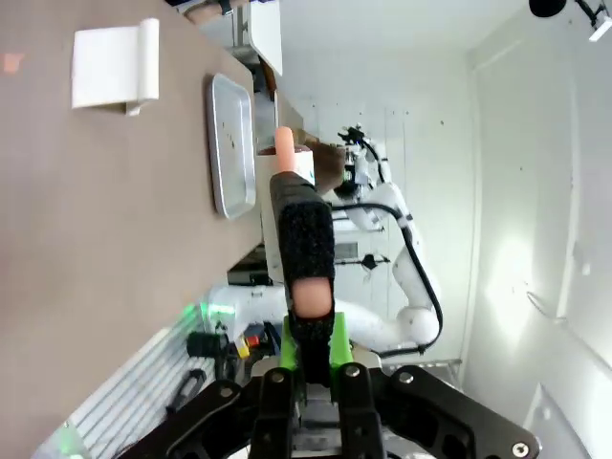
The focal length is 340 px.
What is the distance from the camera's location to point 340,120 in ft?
12.816

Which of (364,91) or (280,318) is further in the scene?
(364,91)

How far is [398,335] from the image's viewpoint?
1009 mm

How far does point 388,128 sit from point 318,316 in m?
4.085

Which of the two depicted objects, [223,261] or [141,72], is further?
[223,261]

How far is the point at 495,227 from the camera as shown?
133.51 inches

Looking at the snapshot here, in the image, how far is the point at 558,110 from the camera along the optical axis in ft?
6.901

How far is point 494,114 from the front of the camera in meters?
3.192

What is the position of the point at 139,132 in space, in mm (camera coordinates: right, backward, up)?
(-268, -468, 177)

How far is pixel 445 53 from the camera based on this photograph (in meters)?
3.536

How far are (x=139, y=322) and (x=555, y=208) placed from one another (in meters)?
2.928

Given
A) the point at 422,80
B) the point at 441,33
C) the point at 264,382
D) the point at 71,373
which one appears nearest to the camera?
the point at 264,382

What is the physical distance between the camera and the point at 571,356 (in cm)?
201.1

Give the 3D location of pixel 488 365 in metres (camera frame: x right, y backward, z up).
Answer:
(1.976, -3.393, -1.332)

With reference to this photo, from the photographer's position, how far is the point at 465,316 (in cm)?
409.5

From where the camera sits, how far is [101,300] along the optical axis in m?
0.388

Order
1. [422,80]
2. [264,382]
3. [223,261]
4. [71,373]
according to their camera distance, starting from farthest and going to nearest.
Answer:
[422,80]
[223,261]
[71,373]
[264,382]

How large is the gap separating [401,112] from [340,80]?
0.811 meters

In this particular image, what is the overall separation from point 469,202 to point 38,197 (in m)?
4.183

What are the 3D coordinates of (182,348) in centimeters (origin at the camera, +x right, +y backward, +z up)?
(-35.2, -86.2, -27.3)

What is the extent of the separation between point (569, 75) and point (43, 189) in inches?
118.27

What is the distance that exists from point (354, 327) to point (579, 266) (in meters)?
2.082

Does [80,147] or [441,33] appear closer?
[80,147]
